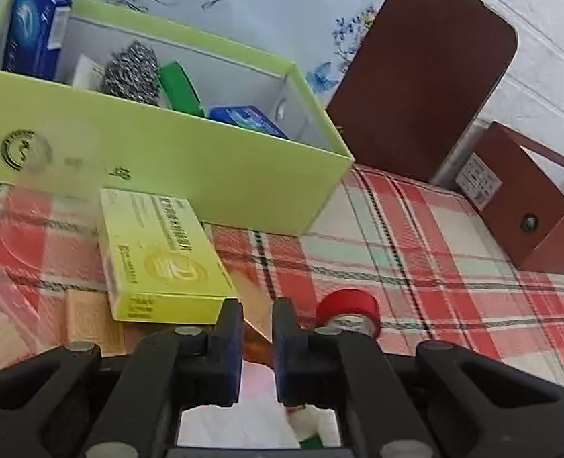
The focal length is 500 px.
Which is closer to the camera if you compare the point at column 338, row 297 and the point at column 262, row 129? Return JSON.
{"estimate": "point at column 338, row 297"}

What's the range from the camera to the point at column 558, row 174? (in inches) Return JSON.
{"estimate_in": 30.9}

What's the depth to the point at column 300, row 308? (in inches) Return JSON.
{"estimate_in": 14.7}

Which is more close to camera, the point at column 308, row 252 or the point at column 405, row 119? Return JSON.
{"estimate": "point at column 308, row 252"}

